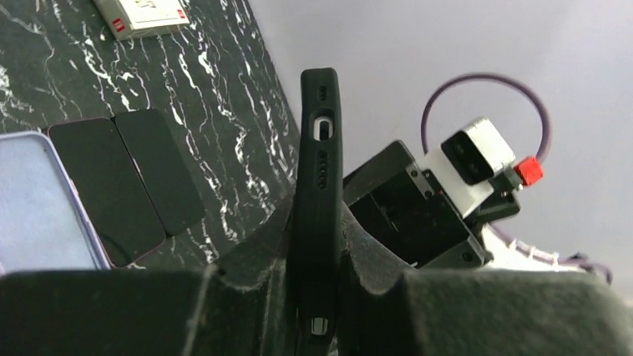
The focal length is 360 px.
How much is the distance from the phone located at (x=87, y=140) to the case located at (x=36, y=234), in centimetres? Approximately 9.8 centimetres.
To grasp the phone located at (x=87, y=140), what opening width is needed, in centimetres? Approximately 6.3 centimetres.
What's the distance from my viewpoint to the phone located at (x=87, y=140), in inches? Approximately 13.6 inches.
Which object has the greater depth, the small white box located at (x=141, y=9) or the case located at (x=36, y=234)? The small white box.
